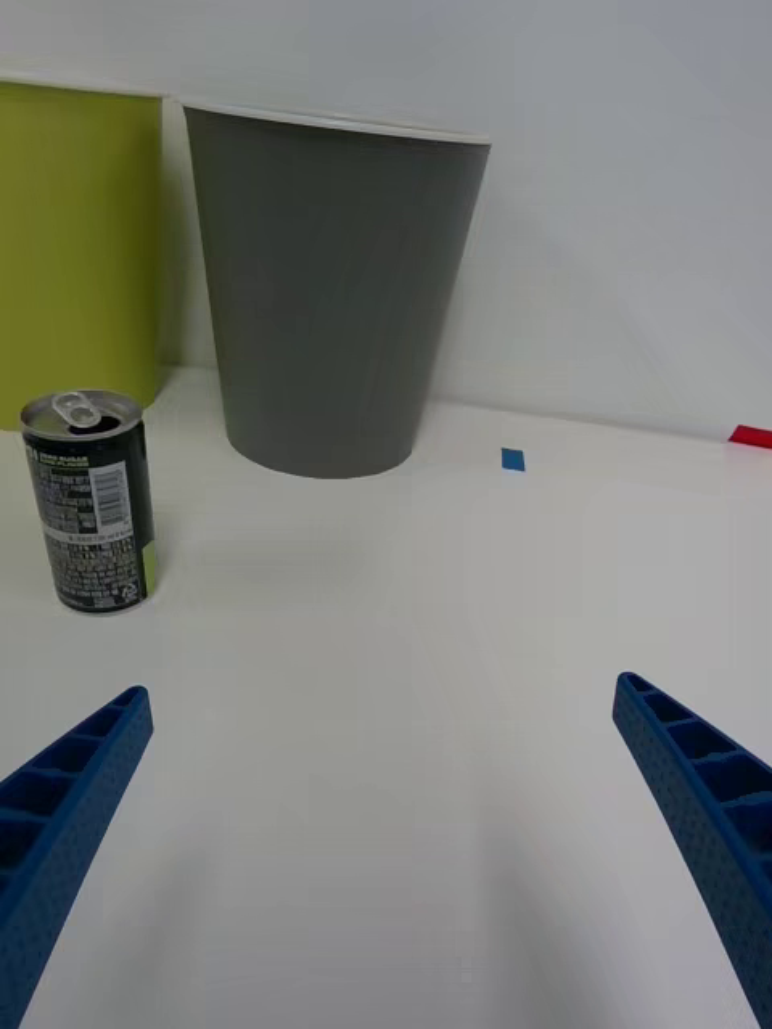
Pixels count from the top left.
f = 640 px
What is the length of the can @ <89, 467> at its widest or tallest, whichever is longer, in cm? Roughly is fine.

11 cm or so.

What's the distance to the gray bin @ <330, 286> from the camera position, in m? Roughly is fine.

Estimated at 0.38 m.

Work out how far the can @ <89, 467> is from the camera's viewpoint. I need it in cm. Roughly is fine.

Somewhere near 28 cm.

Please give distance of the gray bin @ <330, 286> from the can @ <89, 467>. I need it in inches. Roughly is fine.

7 in

